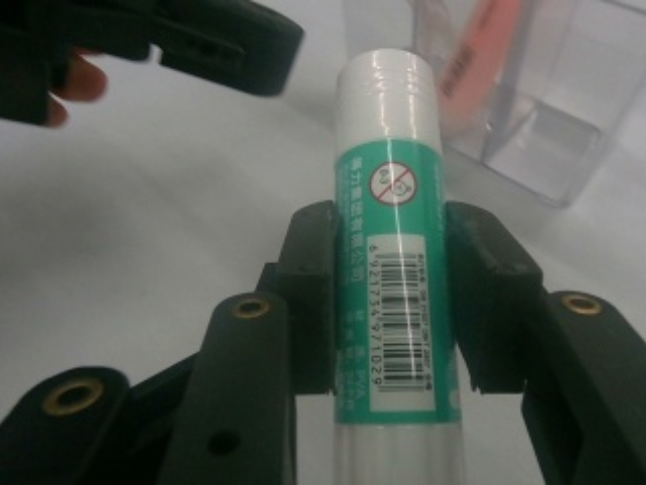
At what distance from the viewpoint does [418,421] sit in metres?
0.07

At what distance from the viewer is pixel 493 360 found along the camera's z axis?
0.233 ft

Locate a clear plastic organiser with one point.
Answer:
(578,130)

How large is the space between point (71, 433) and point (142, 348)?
12.4 cm

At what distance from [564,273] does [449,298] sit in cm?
11.2

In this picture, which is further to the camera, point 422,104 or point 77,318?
point 77,318

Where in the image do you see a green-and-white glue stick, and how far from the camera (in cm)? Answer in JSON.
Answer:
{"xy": [390, 243], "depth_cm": 7.8}

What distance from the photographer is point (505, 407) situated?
0.14m

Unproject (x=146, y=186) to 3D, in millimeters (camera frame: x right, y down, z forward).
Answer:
(-83, -26, 214)

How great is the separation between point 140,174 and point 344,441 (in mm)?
184

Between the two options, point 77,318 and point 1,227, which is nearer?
point 77,318

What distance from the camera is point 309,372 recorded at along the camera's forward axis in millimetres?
73

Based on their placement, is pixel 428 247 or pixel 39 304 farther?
pixel 39 304

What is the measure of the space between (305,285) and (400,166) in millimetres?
31

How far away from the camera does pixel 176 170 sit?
21.8cm

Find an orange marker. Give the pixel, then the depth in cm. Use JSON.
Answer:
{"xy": [481, 47], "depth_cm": 15.6}

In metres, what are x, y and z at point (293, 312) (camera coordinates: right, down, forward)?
(-0.005, 0.011, 0.071)

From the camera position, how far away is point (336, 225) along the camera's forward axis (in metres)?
0.09

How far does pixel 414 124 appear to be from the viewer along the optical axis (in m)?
0.09

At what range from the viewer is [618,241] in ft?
0.56
